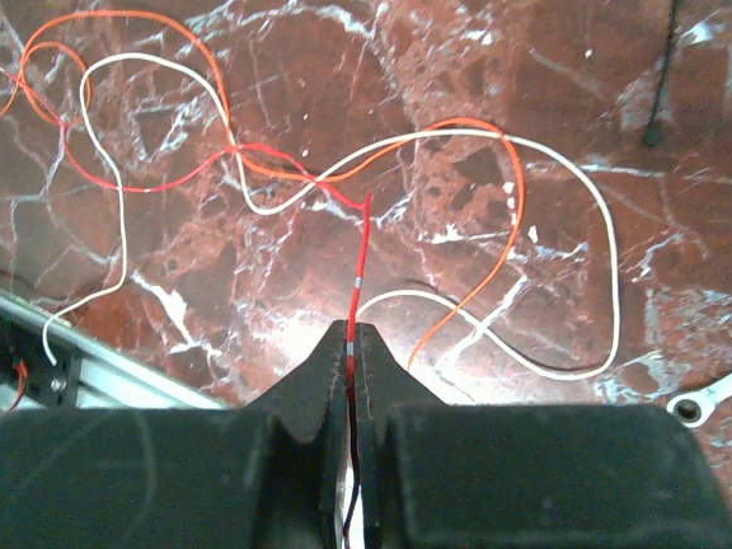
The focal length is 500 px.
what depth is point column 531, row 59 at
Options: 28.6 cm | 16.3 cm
28.6 cm
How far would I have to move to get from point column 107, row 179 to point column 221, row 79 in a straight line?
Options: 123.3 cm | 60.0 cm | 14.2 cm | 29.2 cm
14.2 cm
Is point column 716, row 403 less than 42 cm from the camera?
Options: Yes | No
Yes
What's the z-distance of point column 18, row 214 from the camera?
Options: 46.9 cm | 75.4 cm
46.9 cm
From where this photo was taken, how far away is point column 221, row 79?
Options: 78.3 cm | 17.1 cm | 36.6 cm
36.6 cm
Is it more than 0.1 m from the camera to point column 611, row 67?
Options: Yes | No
Yes
